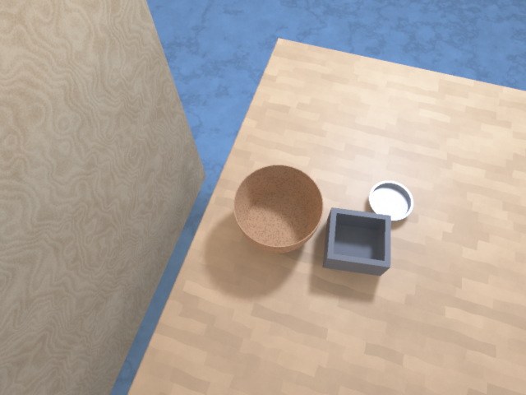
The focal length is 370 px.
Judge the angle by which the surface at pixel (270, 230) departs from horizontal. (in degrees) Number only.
0
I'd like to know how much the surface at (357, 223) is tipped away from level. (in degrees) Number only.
88
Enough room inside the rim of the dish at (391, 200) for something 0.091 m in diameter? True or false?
false
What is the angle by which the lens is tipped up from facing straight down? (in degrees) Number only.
25
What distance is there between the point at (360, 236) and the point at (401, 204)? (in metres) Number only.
0.079
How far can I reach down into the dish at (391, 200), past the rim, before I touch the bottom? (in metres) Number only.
0.012
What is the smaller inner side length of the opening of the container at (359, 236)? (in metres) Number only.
0.054
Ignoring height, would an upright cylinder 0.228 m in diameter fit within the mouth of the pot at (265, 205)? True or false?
false
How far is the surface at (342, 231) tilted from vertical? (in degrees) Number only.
90
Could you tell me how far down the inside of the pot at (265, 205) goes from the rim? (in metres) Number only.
0.060
